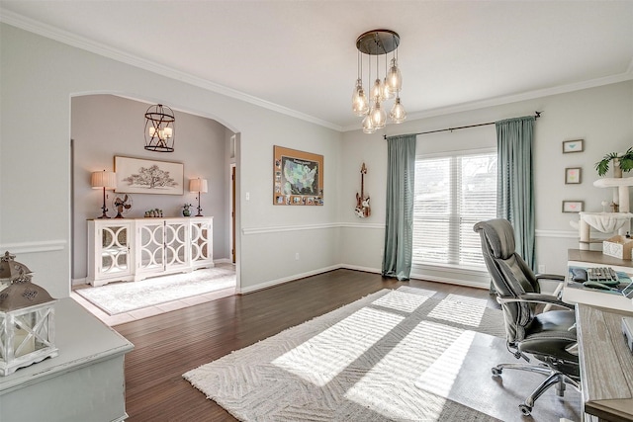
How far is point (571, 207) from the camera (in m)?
3.855
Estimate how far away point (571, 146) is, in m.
3.857
